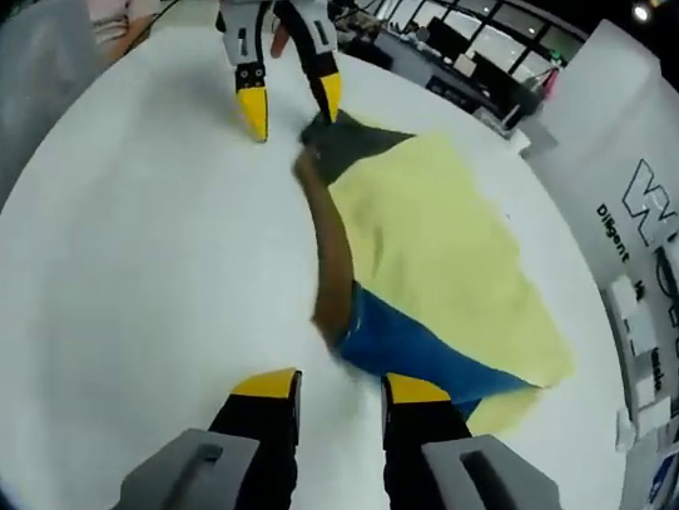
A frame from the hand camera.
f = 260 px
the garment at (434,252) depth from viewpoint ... 20.2 cm
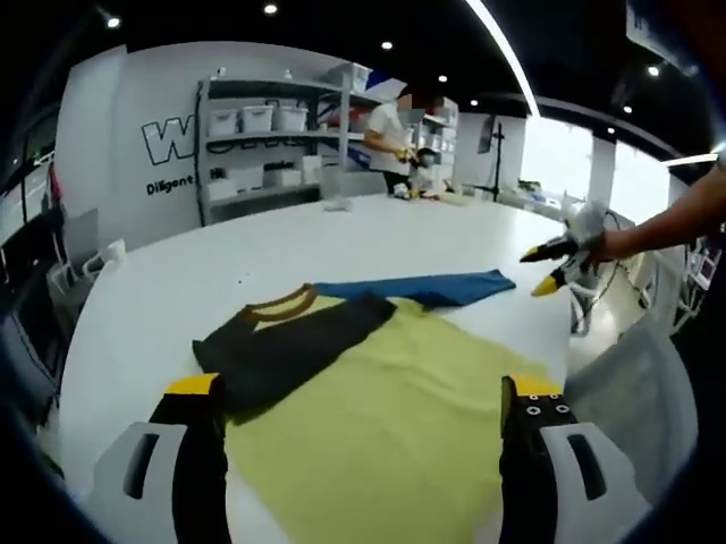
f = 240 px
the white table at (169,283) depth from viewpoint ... 43.0 cm
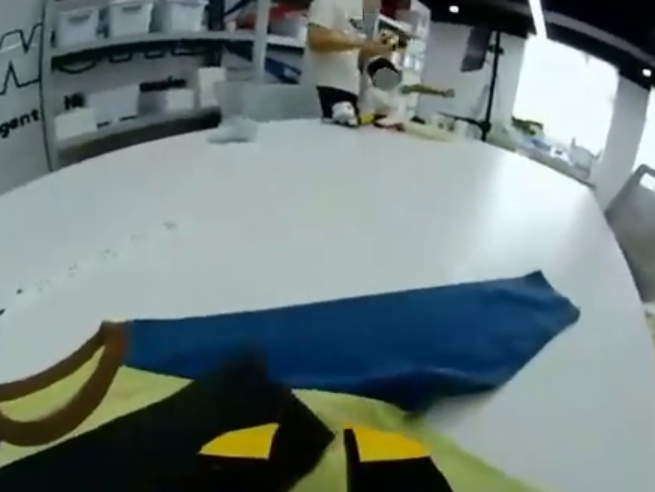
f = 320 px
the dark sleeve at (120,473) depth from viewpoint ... 10.9 cm
